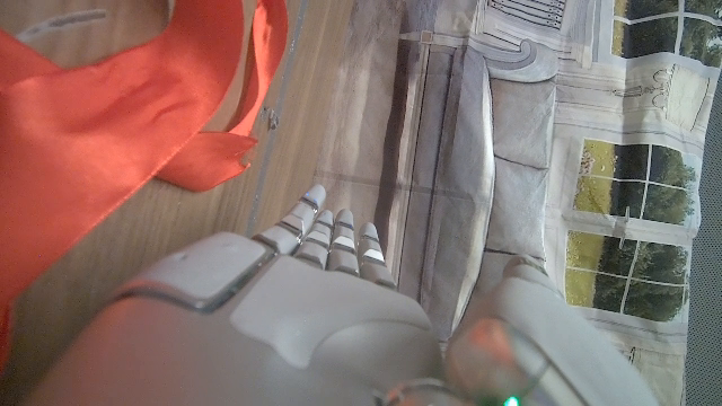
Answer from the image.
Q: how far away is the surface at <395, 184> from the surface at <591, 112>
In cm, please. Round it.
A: approx. 47 centimeters
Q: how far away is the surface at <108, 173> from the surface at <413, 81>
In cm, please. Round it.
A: approx. 56 centimeters
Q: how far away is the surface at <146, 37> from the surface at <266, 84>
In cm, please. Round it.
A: approx. 12 centimeters
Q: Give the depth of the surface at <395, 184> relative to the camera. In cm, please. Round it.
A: approx. 54 centimeters
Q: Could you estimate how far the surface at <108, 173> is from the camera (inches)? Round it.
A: approx. 4 inches
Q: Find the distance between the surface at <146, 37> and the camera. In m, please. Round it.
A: approx. 0.12 meters
